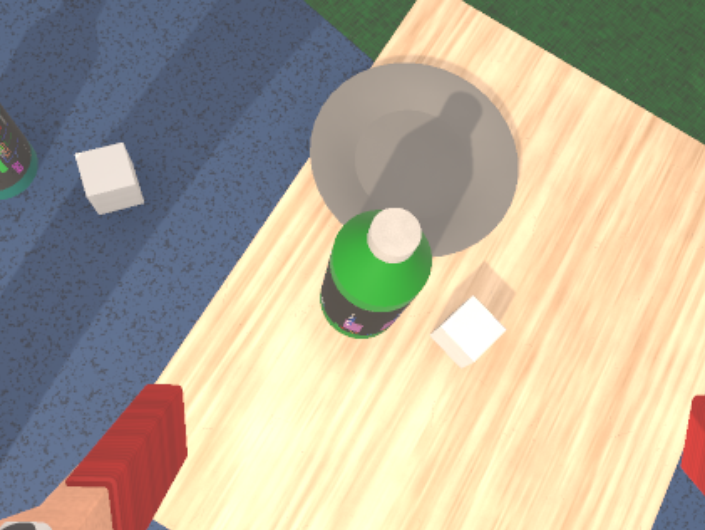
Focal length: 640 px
Give me the fingertip distance to the block near 109,178.
Estimated at 16.5 inches.

Give me the fingertip distance to the bottle near 374,272.
Estimated at 10.3 inches.

Give me the fingertip distance to the cube near 468,332.
Estimated at 14.1 inches.

Give me the fingertip distance to the plate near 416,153.
Estimated at 17.7 inches.

